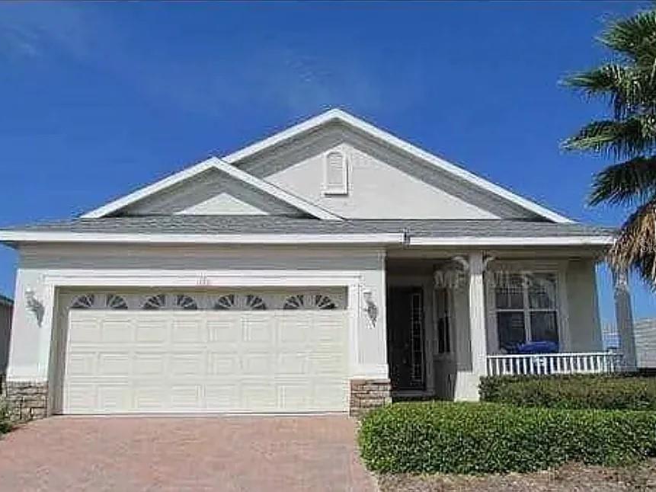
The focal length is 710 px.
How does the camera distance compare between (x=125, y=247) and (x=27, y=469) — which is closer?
(x=27, y=469)

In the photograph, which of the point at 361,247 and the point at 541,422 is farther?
the point at 361,247

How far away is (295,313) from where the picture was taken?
14.0 metres

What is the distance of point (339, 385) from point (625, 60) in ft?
25.2

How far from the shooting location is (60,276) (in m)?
13.6

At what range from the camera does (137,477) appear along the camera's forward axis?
29.7 ft

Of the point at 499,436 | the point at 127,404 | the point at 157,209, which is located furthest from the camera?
the point at 157,209

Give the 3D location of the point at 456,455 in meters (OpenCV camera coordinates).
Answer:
(1.64, 2.67, 8.98)

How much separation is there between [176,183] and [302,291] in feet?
13.5

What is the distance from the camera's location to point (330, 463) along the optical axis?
378 inches

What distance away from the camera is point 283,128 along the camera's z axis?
17610mm

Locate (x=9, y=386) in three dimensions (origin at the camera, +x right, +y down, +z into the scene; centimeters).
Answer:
(-585, 258, 1305)

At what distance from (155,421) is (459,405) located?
5.70 metres

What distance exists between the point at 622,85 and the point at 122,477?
9154 millimetres

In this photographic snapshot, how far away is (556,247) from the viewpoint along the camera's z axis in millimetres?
14881

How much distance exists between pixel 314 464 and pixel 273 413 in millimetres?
4144

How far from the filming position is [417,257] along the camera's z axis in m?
15.4

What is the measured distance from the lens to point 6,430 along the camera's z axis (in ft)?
39.2

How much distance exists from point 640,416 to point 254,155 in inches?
434

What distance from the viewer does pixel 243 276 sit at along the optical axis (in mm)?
13899

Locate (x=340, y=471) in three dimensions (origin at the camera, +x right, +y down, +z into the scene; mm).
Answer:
(159, 2943, 9194)

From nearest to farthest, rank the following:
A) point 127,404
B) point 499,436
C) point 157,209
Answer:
point 499,436
point 127,404
point 157,209

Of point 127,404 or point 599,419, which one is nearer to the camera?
point 599,419
